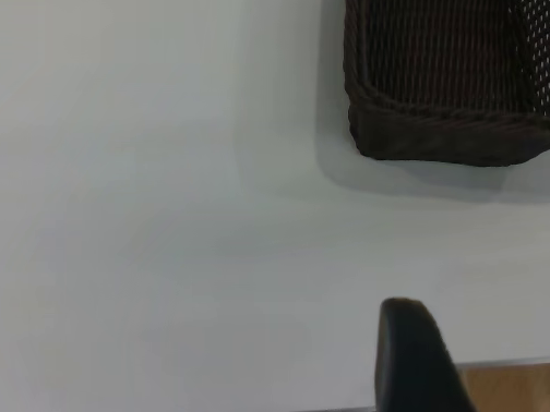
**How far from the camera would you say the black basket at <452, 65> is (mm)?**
Approx. 588 mm.

